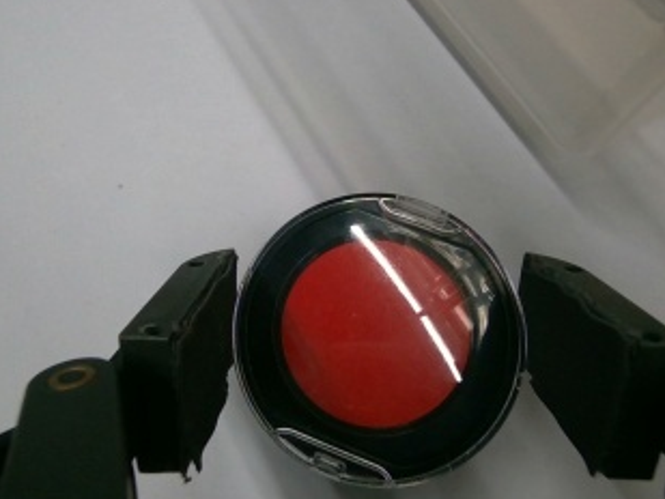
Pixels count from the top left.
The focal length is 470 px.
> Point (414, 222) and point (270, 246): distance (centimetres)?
3 cm
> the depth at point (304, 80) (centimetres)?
The depth is 15 cm.
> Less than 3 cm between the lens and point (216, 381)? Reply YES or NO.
NO.
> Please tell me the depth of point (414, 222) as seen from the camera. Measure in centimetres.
Its depth is about 9 cm.
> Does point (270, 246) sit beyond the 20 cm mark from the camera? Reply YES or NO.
NO.
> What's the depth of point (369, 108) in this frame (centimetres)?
About 15 cm from the camera.
